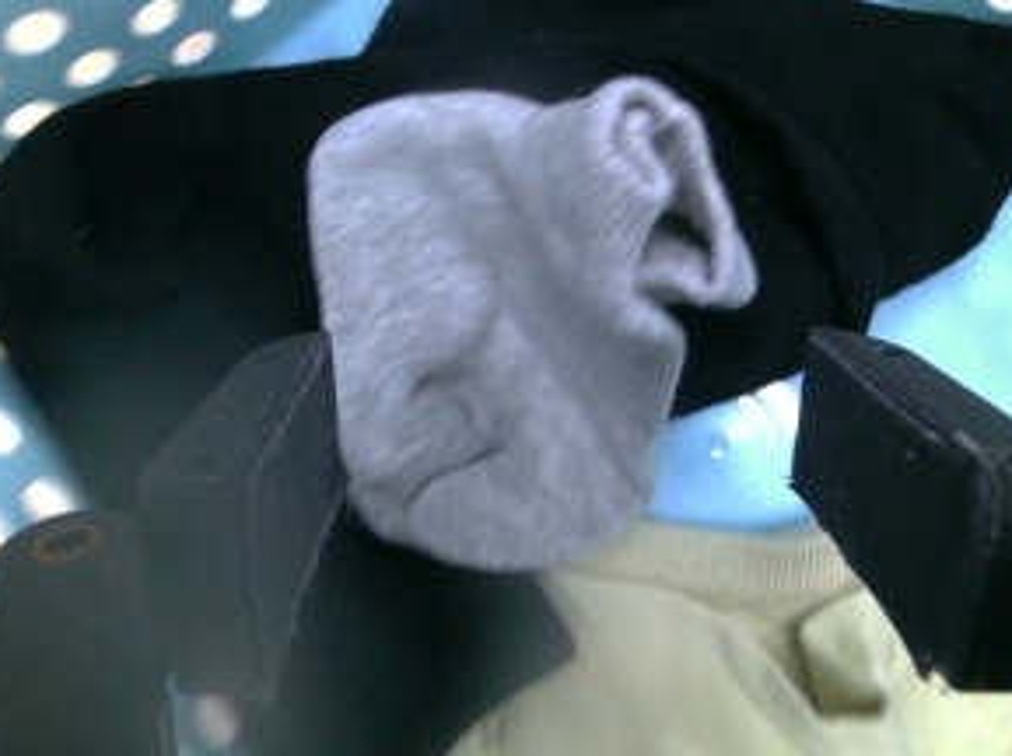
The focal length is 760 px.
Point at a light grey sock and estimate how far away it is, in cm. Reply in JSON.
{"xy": [520, 222], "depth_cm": 14.1}
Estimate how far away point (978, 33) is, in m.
0.151
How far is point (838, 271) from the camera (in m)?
0.148
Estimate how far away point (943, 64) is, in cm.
15.2
